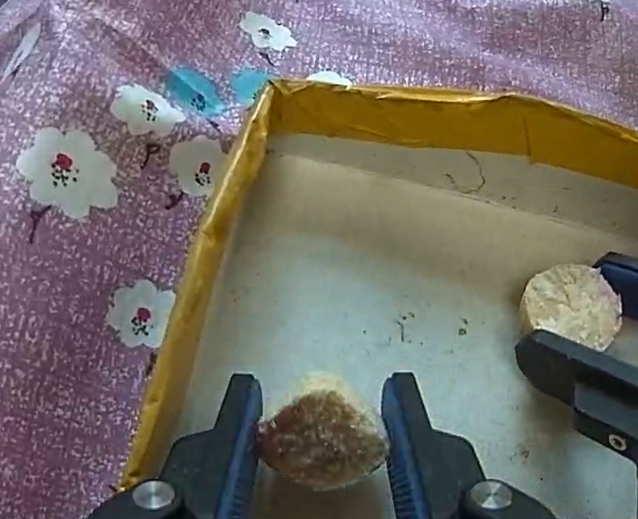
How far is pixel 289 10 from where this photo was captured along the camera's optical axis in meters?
0.199

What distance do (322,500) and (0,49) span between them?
162mm

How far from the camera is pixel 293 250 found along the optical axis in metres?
0.152

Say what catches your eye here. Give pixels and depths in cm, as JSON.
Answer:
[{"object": "tray", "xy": [194, 296], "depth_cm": 11.0}]

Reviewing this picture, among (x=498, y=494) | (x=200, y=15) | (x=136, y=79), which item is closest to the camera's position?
(x=498, y=494)

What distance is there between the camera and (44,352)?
0.368ft

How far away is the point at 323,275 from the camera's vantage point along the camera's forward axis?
15.0cm

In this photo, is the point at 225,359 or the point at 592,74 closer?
the point at 225,359

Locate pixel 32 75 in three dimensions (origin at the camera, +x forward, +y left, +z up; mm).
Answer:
(121, 73, 47)

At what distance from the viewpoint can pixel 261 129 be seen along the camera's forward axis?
13.3cm

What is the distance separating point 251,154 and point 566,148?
0.088 meters

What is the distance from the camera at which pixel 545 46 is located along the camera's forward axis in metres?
0.209

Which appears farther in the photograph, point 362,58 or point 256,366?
point 362,58

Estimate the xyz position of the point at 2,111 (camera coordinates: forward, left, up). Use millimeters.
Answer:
(116, 79, 36)

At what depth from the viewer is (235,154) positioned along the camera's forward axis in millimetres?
127

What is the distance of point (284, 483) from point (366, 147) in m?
0.096

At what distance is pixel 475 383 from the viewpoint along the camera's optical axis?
14.2 cm

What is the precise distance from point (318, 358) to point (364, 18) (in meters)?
0.133
